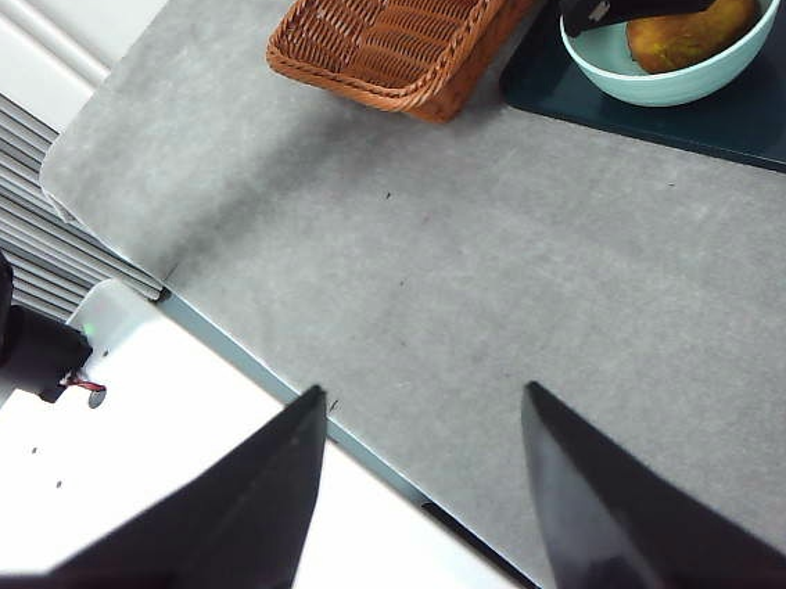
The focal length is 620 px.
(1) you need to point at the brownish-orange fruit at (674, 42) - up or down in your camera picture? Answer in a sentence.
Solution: Shift up, then it points at the brownish-orange fruit at (674, 42).
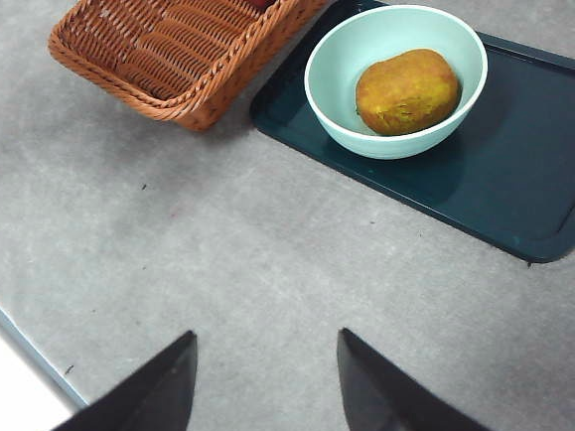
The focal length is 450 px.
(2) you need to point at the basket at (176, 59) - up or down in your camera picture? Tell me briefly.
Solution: Shift up, then it points at the basket.
